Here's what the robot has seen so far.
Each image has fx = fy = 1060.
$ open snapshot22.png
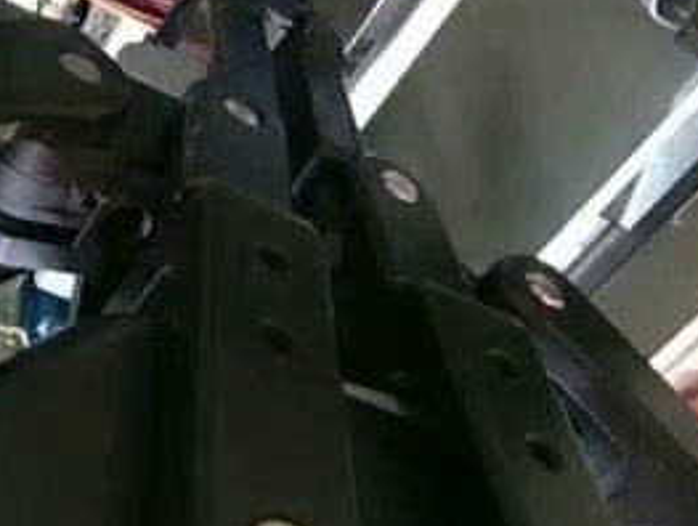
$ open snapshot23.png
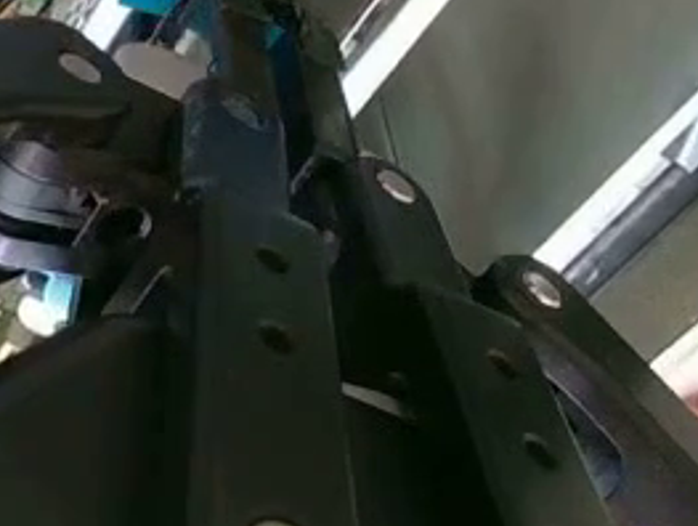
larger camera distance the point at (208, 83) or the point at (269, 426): the point at (208, 83)
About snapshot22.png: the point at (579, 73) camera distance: 0.23 metres
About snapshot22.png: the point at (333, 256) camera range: 0.12 metres
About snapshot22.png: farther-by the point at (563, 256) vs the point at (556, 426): 0.09 metres
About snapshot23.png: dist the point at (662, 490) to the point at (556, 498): 0.03 metres
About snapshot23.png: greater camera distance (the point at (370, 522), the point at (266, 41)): the point at (266, 41)
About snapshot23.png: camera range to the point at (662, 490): 0.11 metres
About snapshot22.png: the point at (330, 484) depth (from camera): 0.07 metres
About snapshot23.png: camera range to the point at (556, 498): 0.09 metres
